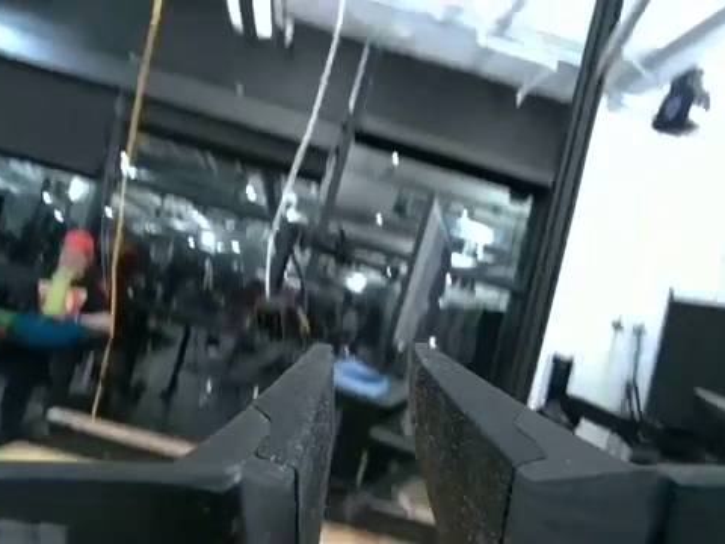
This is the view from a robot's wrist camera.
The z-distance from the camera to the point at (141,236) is 330.0 cm.
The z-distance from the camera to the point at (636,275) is 307.1 cm.
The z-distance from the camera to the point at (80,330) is 200.5 cm.
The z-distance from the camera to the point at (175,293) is 336.4 cm.
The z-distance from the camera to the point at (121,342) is 324.8 cm.
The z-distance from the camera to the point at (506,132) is 357.3 cm.
